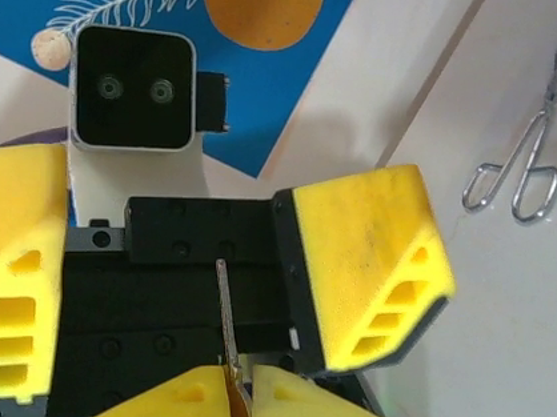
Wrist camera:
<question>Let me know the depth of the point at column 520, row 59.</question>
<answer>51.9 cm.</answer>
<question>how far away is the point at column 28, row 127 from the camera in this shot</question>
<answer>Approximately 65.7 cm.</answer>
<question>Which one is closer up, the point at column 39, row 267 or the point at column 360, row 93?</question>
<answer>the point at column 39, row 267</answer>
<question>The point at column 343, row 125: how much farther than the point at column 5, row 155?</question>
<answer>62.7 cm behind.</answer>
<question>What's the range from the camera to the point at column 448, row 31?</question>
<answer>69.9 cm or so.</answer>
